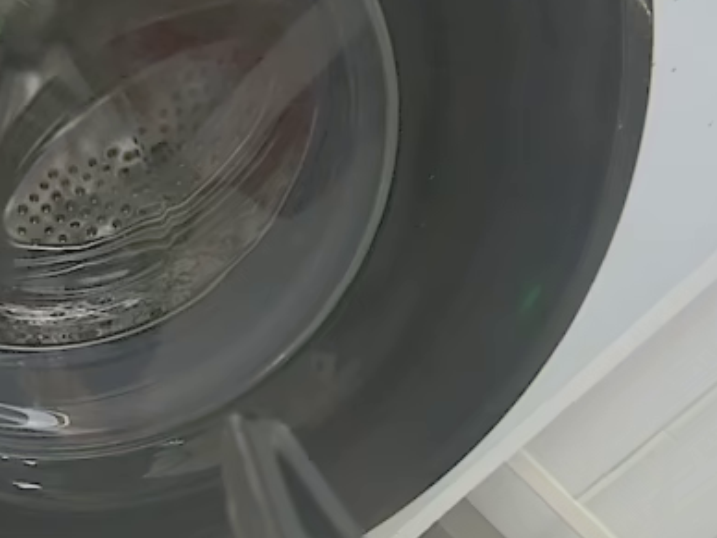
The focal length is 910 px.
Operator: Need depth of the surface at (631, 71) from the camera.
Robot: About 0.422 m from the camera.
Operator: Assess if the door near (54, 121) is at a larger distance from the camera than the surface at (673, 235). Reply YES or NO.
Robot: NO.
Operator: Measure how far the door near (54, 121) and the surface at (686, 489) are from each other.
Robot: Somewhere around 1.763 m.
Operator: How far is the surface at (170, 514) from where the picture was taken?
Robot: The depth is 0.476 m.
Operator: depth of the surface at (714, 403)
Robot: 1.921 m, roughly.
